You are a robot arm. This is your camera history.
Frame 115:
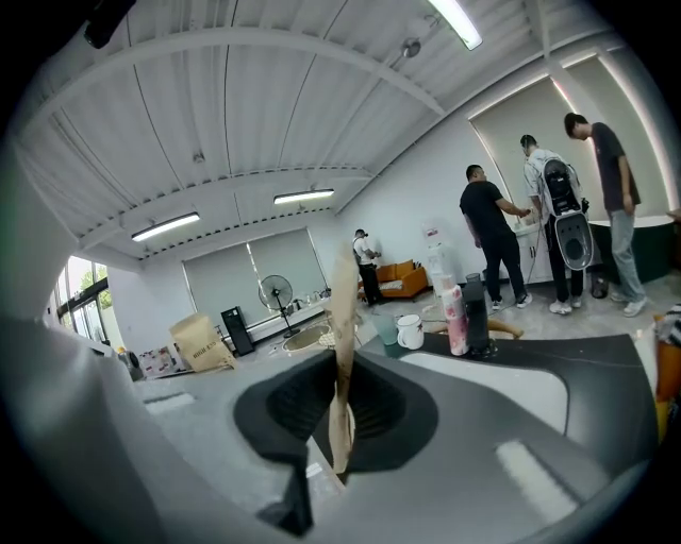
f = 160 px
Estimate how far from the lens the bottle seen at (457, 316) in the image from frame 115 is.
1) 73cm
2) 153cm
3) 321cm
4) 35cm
4
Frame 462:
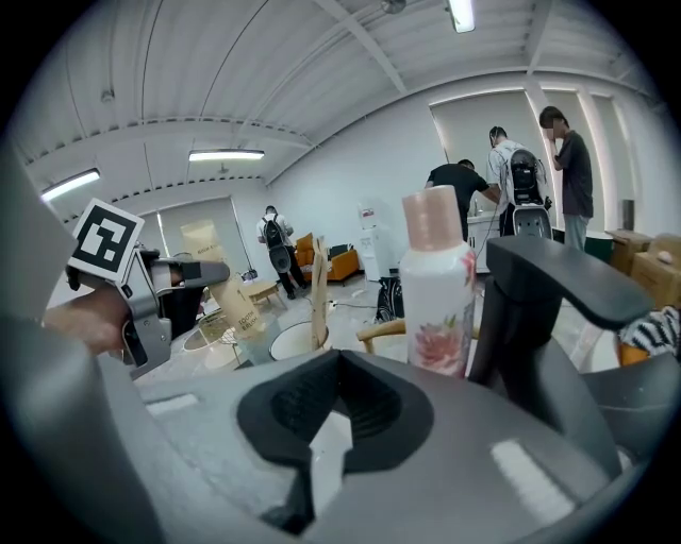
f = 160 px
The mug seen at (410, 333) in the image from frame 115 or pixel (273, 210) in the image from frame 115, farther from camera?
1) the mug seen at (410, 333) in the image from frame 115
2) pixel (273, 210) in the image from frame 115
2
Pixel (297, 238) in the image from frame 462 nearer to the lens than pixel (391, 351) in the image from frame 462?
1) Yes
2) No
2
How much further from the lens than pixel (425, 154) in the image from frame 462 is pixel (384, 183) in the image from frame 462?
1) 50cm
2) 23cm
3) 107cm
1
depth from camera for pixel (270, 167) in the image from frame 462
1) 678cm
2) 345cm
2
